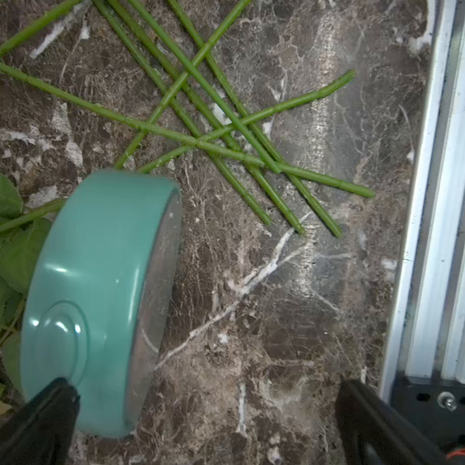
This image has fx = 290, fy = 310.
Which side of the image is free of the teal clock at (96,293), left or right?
right
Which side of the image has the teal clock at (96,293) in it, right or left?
left
